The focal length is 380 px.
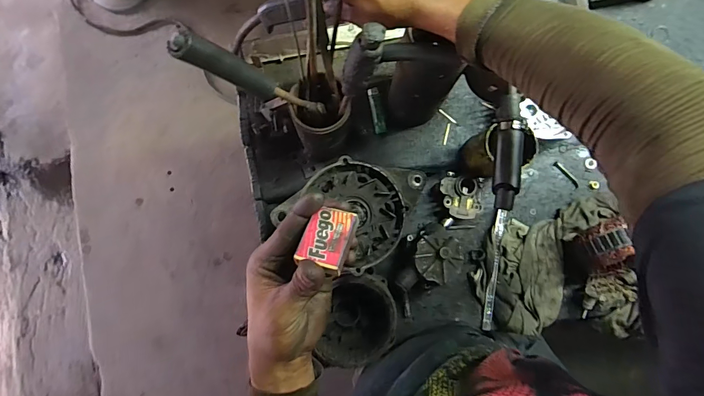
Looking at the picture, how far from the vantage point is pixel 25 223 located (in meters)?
1.79

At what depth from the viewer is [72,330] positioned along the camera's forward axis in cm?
176.7

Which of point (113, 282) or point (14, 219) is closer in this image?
point (113, 282)

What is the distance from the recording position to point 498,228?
64.2cm

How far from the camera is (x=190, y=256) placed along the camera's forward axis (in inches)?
59.76

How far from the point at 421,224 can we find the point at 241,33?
1.334 feet

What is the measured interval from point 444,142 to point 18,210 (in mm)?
2078

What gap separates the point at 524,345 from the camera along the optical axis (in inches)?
21.81

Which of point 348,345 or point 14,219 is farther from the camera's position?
point 14,219

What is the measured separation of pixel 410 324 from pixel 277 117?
41.5 cm

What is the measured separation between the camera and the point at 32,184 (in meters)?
1.80

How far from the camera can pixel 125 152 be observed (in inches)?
61.78

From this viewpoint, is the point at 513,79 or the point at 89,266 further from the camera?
the point at 89,266

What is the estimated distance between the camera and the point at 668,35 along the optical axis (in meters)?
0.69

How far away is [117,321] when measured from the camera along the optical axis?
1.46 metres

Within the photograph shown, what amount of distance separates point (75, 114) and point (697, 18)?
6.512 ft

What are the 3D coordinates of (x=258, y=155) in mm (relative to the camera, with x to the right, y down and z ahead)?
(-162, -74, 661)

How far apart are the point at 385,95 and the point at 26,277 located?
199.5cm

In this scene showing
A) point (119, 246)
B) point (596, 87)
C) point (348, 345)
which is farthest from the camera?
point (119, 246)

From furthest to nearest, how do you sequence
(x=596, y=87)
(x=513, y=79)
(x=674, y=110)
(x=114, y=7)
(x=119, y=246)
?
(x=114, y=7) → (x=119, y=246) → (x=513, y=79) → (x=596, y=87) → (x=674, y=110)

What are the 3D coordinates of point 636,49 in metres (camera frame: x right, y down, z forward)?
(0.187, -0.098, 0.251)

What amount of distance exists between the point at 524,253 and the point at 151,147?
59.04 inches

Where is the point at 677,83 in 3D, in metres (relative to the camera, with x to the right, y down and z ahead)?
(0.199, -0.070, 0.233)
